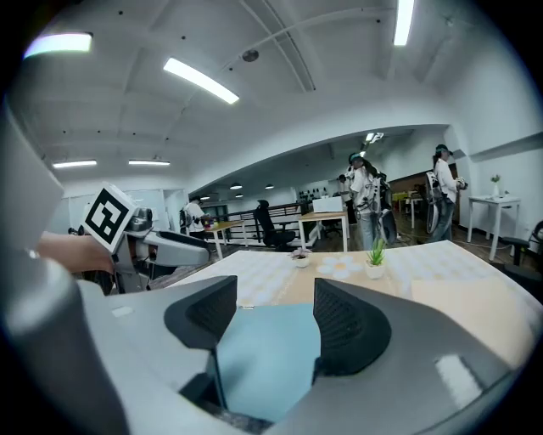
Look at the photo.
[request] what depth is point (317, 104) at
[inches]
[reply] The camera is 79.6 inches from point (317, 104).
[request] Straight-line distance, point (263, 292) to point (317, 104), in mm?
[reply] Approximately 3122 millimeters.
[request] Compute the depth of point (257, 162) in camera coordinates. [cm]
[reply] Close to 293.3 centimeters.
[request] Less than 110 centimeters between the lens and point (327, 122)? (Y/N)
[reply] N
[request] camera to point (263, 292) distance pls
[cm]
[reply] It's roughly 38.2 centimeters from the lens.
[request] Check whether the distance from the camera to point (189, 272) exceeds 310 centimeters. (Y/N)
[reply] N
